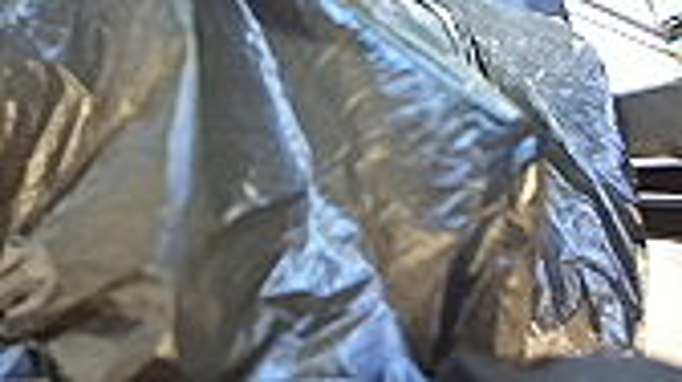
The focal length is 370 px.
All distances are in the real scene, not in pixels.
Prompt: I want to know how far the spot at pixel (87, 294) is from the spot at pixel (497, 50). No need to be exact.
Response: 17 cm

Prompt: How far away from the viewer does the spot at pixel (58, 331) sit? No need to be exact.
Response: 9 cm

Prompt: What is the depth separation between the spot at pixel (87, 294) and the spot at pixel (497, 50), the farther of the two? No need to be exact.
Response: 6 cm

